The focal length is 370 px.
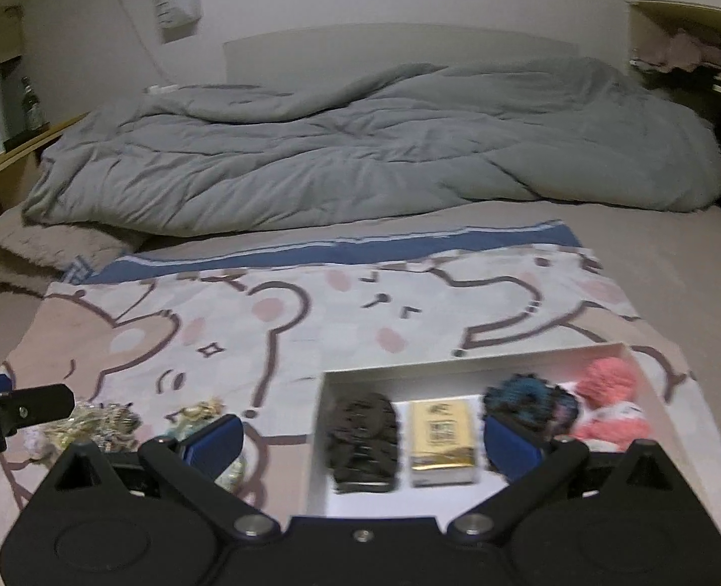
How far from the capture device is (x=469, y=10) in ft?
2.988

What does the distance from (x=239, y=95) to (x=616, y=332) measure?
3.559 ft

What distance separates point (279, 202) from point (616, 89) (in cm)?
105.0

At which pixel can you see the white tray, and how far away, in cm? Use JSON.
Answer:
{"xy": [459, 365], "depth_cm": 33.6}

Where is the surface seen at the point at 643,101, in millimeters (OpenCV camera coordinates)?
(836, -602, 769)

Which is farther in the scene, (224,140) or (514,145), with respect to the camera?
(224,140)

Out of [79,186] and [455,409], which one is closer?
[455,409]

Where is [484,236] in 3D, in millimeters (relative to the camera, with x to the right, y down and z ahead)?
(208, -97, 601)

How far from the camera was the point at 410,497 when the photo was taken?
0.899 ft

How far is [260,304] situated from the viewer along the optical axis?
49.6 cm

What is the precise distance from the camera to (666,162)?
2.178 feet

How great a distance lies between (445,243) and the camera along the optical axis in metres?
0.593

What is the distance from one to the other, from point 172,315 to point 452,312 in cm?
38.8

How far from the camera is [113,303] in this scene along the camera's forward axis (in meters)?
0.529

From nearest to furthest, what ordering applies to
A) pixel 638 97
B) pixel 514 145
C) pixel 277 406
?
pixel 277 406 → pixel 514 145 → pixel 638 97

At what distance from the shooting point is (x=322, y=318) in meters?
0.467

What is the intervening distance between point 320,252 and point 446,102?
58.1 centimetres

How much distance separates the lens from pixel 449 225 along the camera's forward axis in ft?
2.155
